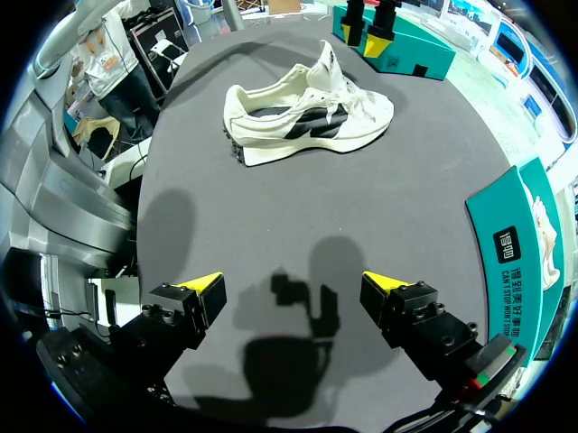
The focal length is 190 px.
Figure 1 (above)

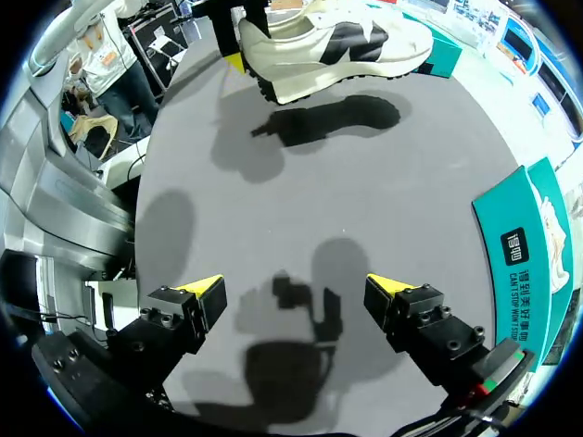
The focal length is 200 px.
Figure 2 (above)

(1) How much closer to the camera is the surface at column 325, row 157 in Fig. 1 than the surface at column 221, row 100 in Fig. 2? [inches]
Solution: 2.5 inches
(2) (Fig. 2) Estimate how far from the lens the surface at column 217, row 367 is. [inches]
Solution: 8.2 inches
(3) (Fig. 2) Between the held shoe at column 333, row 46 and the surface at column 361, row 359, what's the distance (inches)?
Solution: 15.1 inches
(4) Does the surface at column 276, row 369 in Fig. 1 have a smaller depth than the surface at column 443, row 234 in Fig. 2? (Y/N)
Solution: Y
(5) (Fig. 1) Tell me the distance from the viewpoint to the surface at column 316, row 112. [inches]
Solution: 9.1 inches
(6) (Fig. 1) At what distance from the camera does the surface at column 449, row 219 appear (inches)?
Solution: 9.7 inches
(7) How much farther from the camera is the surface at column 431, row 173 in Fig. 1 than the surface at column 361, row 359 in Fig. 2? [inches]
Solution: 3.1 inches
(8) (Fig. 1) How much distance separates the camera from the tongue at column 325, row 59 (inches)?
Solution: 7.7 inches
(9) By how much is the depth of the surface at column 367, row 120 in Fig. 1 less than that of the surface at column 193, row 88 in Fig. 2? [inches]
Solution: 5.2 inches
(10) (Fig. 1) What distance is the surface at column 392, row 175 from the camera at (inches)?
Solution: 11.0 inches
